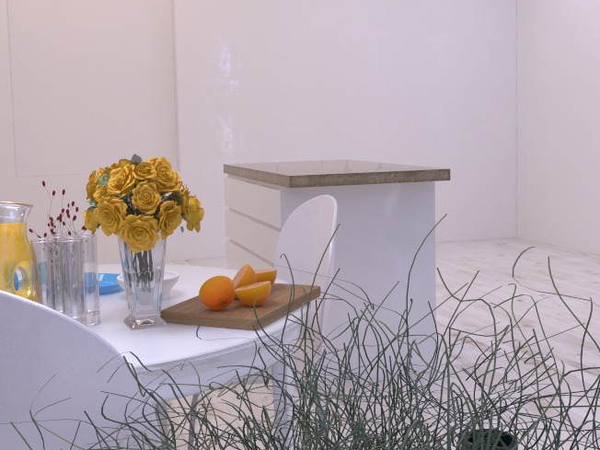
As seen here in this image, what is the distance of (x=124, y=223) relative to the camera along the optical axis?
1.54 m

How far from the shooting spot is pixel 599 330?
13.2 ft

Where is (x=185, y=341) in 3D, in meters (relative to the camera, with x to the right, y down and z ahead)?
(-0.21, 0.22, 1.52)

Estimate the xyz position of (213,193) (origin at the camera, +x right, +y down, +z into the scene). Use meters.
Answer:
(-0.69, -0.25, 6.41)

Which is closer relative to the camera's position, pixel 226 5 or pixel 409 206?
pixel 409 206

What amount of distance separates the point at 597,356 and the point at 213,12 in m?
3.97

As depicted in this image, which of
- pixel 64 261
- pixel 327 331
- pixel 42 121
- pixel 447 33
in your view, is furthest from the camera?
pixel 447 33

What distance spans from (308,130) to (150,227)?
16.7 feet

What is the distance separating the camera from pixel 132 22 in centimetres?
622

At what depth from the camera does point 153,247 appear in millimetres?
1571

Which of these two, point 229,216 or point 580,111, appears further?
point 580,111

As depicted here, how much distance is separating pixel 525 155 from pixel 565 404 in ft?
14.2

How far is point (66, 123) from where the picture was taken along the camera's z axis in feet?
20.2

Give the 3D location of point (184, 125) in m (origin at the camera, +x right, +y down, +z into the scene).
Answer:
(-0.90, -0.77, 6.29)

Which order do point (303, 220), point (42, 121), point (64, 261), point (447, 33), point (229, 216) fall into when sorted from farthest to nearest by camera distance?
point (447, 33) > point (42, 121) > point (229, 216) > point (303, 220) > point (64, 261)

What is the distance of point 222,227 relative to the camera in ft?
21.2

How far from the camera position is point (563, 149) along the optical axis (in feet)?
21.5

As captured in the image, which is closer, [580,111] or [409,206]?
[409,206]

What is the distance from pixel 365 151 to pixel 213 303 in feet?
17.1

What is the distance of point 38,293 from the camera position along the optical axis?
1.58 metres

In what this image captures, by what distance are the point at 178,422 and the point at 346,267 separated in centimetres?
89

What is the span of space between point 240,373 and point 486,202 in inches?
232

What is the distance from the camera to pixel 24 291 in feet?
5.36
